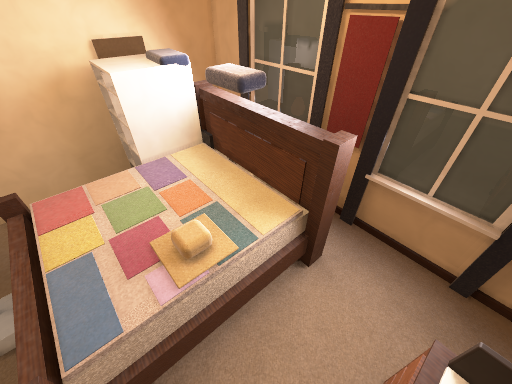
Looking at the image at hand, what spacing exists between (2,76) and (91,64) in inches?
34.19

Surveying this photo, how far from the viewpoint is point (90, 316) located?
1.460 m

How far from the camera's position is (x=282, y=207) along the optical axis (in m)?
2.235

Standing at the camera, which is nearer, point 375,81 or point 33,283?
point 33,283

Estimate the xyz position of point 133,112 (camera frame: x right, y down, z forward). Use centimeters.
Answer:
(-131.4, -85.3, 251.1)

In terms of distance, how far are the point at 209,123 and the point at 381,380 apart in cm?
315.5

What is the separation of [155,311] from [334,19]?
9.330 ft

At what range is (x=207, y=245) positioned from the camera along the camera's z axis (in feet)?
5.838

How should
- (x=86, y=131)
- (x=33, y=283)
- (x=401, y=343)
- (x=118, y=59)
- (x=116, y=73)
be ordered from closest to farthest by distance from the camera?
(x=33, y=283)
(x=401, y=343)
(x=116, y=73)
(x=118, y=59)
(x=86, y=131)

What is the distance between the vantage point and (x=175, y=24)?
333.2cm

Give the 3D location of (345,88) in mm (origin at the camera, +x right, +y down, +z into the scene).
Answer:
(926, -1071, 2421)

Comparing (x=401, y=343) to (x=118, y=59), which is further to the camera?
(x=118, y=59)

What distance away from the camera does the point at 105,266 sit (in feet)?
5.716

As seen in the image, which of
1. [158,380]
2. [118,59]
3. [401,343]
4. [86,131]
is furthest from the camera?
[86,131]

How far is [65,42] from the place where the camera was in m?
2.694

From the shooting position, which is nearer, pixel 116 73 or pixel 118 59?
pixel 116 73

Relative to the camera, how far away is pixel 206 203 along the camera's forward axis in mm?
2284

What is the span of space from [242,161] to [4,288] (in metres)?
2.831

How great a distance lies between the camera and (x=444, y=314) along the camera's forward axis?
2.235 metres

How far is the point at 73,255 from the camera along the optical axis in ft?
5.932

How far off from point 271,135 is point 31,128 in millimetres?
2956

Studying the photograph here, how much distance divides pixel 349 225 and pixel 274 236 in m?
1.526

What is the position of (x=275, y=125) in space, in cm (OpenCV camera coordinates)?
(17.8, -60.5, 213.0)
